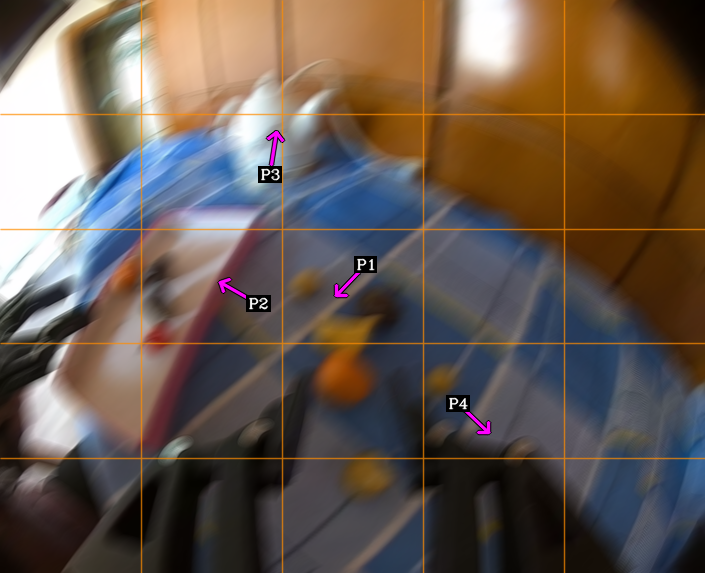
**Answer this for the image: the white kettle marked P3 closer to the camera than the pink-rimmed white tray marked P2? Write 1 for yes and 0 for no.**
0

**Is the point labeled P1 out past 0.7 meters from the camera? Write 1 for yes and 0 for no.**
0

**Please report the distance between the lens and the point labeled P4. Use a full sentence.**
The point labeled P4 has a depth from the camera of 0.194 meters.

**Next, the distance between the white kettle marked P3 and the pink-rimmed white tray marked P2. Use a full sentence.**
From the white kettle marked P3 to the pink-rimmed white tray marked P2 it is 0.268 meters.

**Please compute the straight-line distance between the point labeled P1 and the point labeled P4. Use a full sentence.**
Between the point labeled P1 and the point labeled P4, the distance is 0.200 meters.

